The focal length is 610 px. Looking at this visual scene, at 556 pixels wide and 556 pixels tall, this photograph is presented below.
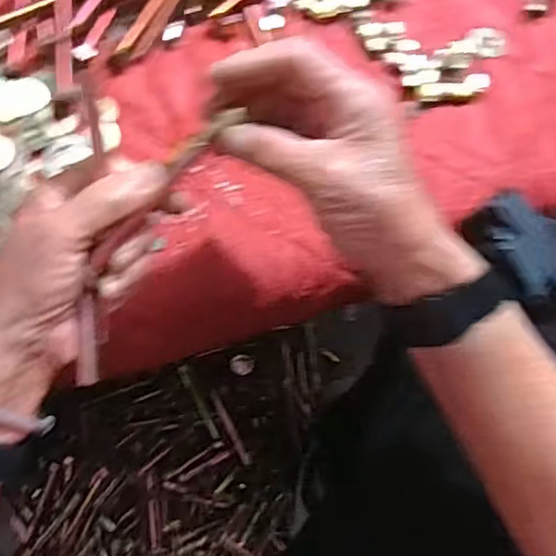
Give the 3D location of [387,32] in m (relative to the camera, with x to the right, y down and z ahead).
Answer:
(0.078, -0.182, 0.474)

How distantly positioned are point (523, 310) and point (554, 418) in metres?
0.05

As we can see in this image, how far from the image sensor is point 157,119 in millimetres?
419

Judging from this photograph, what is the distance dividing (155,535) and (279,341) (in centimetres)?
29.9

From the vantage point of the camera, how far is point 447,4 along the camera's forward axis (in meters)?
0.49

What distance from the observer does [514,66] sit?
49.4 centimetres

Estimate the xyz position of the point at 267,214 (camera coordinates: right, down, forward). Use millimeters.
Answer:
(-9, -44, 428)

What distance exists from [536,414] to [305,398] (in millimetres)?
517

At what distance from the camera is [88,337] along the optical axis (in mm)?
308

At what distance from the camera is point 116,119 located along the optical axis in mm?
406

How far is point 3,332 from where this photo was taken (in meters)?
0.28

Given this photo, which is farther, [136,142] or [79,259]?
[136,142]

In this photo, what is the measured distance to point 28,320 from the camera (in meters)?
0.28

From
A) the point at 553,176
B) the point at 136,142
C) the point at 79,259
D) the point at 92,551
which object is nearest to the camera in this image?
the point at 79,259

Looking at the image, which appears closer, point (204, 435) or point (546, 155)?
point (546, 155)

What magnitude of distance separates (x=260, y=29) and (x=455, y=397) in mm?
292

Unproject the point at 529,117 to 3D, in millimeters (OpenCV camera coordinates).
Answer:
(180, -118, 486)

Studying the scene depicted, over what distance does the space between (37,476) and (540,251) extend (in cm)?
59.2

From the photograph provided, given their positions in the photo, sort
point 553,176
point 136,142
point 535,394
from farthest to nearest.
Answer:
point 553,176 → point 136,142 → point 535,394

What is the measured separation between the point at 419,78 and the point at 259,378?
1.543 ft

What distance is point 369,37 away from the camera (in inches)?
18.78

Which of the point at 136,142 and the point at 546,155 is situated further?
the point at 546,155

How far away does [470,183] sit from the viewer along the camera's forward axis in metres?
0.46
